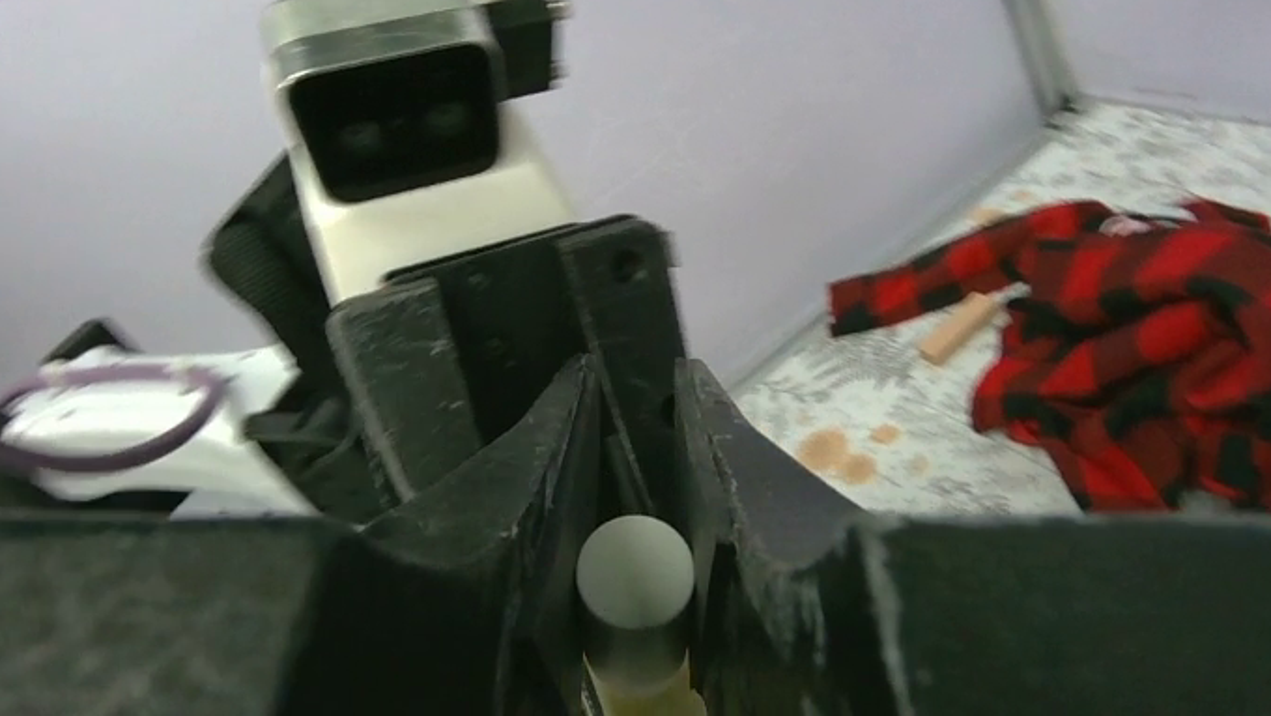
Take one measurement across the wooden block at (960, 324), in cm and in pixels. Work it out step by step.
Real size: about 7.9 cm
Opposite edges: (924, 357), (991, 298)
Size in pixels = sqrt((991 - 924)^2 + (357 - 298)^2) = 89 px
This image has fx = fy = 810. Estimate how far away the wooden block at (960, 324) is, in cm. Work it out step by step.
Distance from the camera = focal length * real size / size in pixels = 810 * 7.9 / 89 = 71.9 cm
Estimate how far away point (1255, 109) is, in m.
0.715
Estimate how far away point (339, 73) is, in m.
0.151
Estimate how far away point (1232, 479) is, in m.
0.435
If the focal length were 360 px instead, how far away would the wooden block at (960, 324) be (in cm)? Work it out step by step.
Distance from the camera = focal length * real size / size in pixels = 360 * 7.9 / 89 = 32.0 cm
